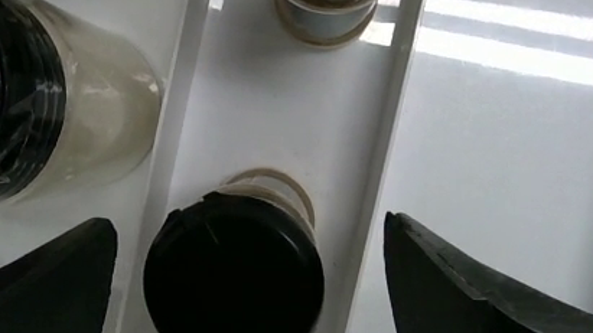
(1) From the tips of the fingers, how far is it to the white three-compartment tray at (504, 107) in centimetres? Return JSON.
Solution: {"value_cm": 12.7}
